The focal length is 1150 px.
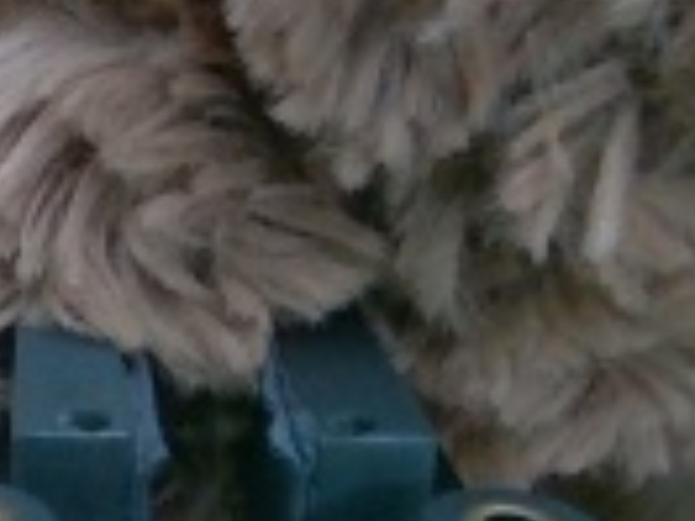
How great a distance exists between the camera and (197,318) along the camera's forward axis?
94 mm

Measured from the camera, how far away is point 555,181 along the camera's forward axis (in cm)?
9.4

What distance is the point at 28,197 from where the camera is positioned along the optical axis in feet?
0.305

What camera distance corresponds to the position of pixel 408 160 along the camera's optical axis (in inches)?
3.71

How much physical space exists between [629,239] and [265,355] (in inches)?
1.16

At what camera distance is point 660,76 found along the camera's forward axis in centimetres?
9.3

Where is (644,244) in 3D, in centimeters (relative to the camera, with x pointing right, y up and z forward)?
(2.2, 0.1, 9.6)

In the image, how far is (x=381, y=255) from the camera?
0.100 meters

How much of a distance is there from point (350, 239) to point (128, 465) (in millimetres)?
30

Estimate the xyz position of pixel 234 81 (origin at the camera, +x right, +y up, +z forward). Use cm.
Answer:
(-1.0, 1.5, 9.9)

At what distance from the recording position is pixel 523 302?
0.102m

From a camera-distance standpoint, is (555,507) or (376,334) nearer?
(555,507)

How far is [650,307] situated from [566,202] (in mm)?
13

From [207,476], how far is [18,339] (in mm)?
21

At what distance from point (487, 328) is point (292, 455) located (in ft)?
0.087

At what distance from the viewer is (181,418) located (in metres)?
0.097

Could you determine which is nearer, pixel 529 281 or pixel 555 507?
pixel 555 507

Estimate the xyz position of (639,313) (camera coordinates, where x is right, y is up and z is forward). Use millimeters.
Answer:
(23, -5, 100)

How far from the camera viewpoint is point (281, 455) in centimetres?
8.4
